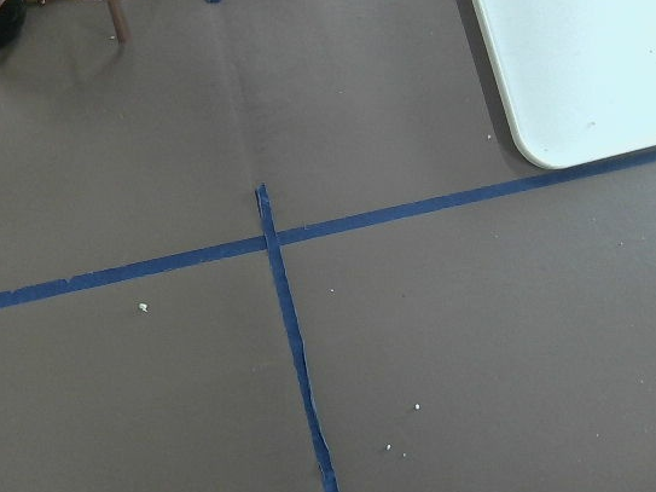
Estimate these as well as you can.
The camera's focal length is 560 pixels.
Pixel 47,132 has a depth from the camera of 14 inches.
The depth of pixel 199,195 is 15 inches.
Measured from the camera, the farther of pixel 355,175 and pixel 586,6 is pixel 586,6.
The real-world distance between pixel 330,154 and pixel 355,175 is approximately 1 inch.
Of pixel 417,134 and pixel 187,405, the lower depth value goes to pixel 187,405.
